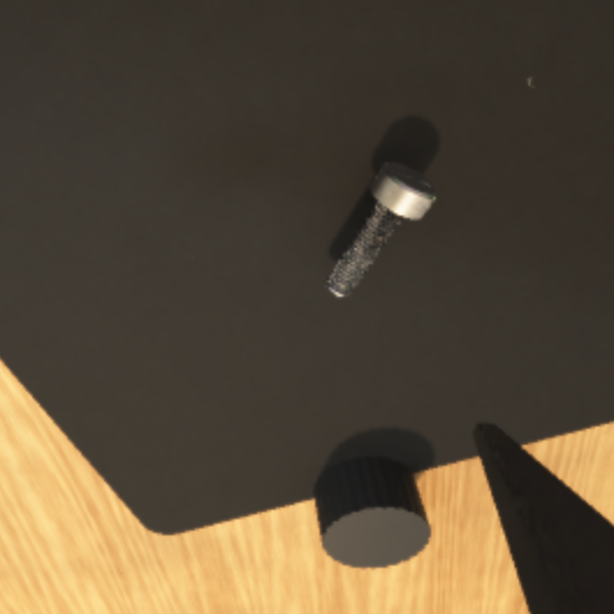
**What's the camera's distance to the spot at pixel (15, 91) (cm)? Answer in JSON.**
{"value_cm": 21.5}

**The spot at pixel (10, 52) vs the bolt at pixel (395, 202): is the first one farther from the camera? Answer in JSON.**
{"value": false}

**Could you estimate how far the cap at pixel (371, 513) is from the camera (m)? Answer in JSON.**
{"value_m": 0.357}

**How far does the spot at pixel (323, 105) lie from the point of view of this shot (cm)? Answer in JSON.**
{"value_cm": 23.7}

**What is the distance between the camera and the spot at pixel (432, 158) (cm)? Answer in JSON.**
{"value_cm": 25.9}

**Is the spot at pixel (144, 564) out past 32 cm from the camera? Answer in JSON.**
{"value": true}

